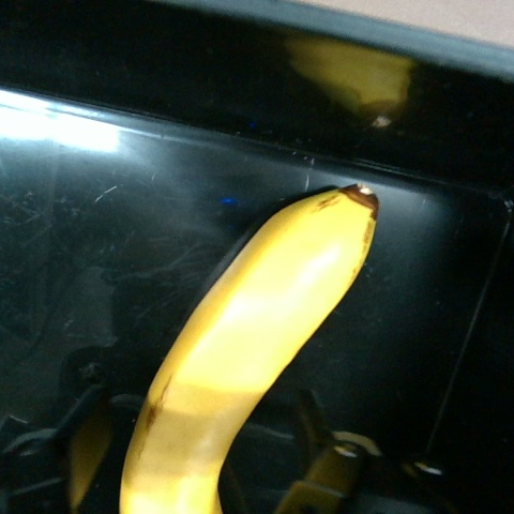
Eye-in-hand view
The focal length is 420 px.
How far away from the fingertips is the banana @ <267, 322>? Answer in meters. Roughly is fine. Leave out the unit. 0.06
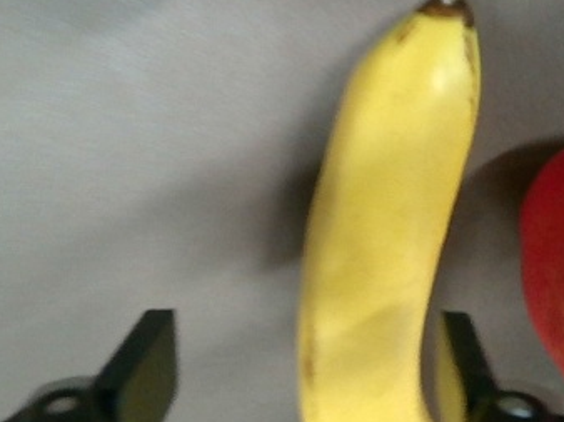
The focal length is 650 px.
How far away from the fingertips is the banana @ <382, 262>? Answer in meters. Roughly is fine. Leave out the unit. 0.03
